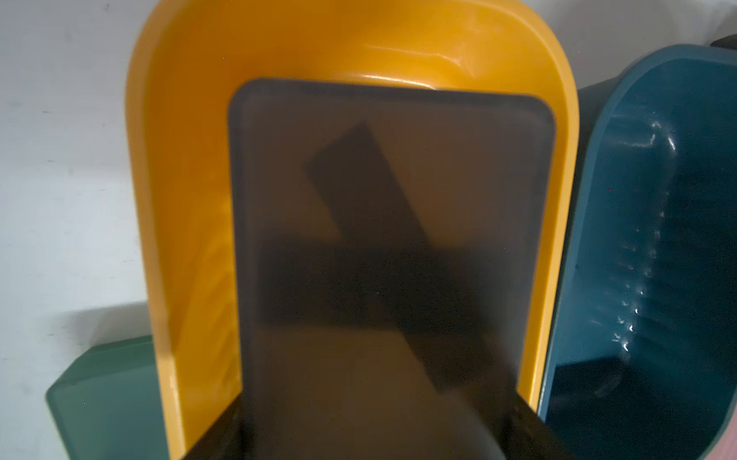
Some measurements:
est. distance the surface at (310, 404) to the surface at (649, 204) (centimeters) = 26.9
camera-nearest of the surface at (649, 204) and the surface at (310, 404) = surface at (310, 404)
the surface at (612, 332) camera distance (centimeters) = 23.3
the surface at (134, 287) depth value (centimeters) = 15.6
direct distance the surface at (134, 287)–the surface at (699, 188) (centimeters) = 34.3
distance camera to the surface at (34, 302) (centimeters) = 14.8
the surface at (275, 432) vs the surface at (699, 188) nearer camera = surface at (275, 432)
